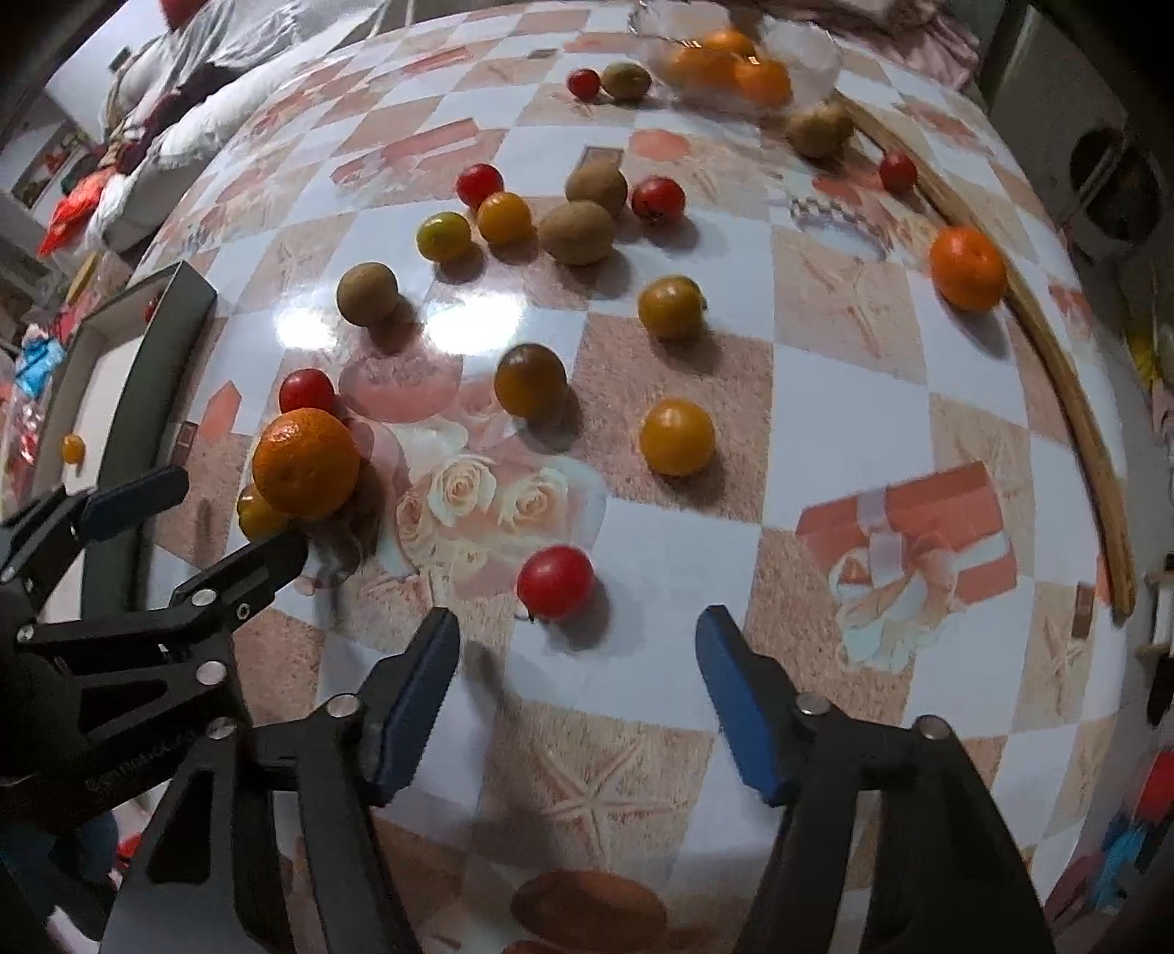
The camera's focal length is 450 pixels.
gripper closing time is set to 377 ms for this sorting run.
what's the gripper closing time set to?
377 ms
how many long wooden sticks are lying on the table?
just one
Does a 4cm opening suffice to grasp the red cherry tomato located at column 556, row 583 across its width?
yes
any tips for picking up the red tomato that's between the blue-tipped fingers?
close the fingers slowly and grip it lightly so it doesn't get squashed or roll away.
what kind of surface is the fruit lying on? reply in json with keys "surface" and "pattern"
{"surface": "table with a shiny covering", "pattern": "checkered squares with starfish, roses and gift boxes"}
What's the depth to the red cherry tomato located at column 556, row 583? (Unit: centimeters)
11.4
